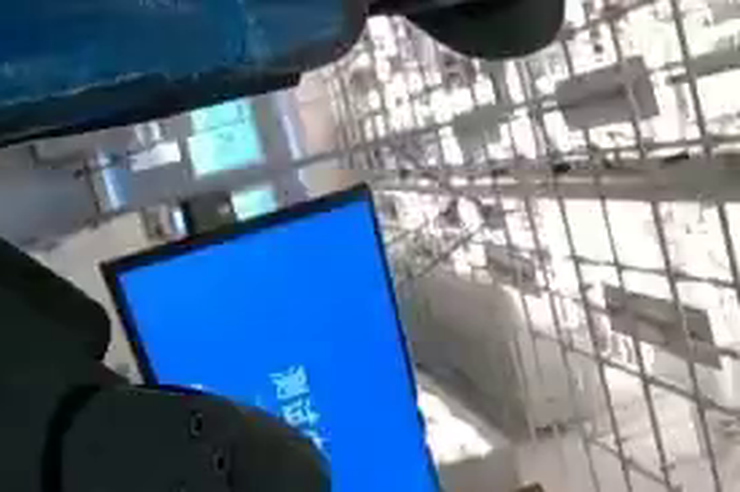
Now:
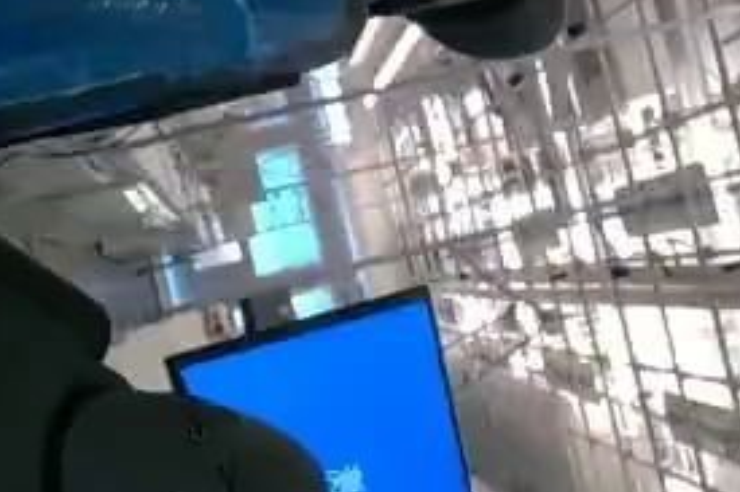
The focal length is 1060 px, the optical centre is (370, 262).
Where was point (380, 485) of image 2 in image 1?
[326, 387]
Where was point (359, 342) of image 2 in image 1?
[301, 245]
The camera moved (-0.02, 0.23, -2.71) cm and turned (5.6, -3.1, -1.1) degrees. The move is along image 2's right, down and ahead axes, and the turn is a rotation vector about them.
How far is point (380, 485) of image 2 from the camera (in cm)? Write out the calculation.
Same point in image 1: (326, 387)
Lens distortion: small
With the camera's turn undone = (326, 387) rotated by (-5.6, 3.1, 1.1) degrees = (380, 493)
Disparity in y = 493 - 485 = 8 px, too small to triangulate
Depth by eye ≈ 157.8 cm
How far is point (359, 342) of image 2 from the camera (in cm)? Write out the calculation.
Same point in image 1: (301, 245)
Lens distortion: small
With the camera's turn undone = (301, 245) rotated by (-5.6, 3.1, 1.1) degrees = (358, 348)
Disparity in y = 348 - 342 = 6 px, too small to triangulate
Depth by eye ≈ 154.8 cm
